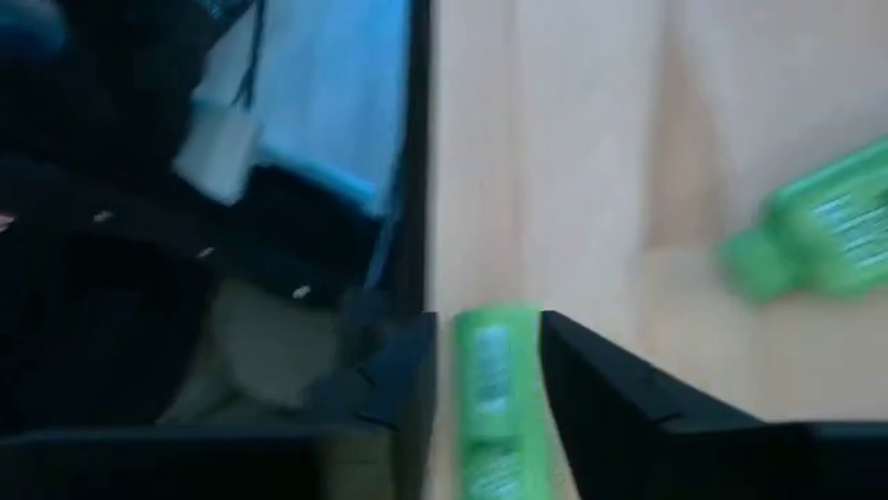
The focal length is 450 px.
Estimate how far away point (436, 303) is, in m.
0.221
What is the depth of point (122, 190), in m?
0.473
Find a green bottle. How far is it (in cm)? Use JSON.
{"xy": [815, 247], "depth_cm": 12.9}
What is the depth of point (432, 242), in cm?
23.0
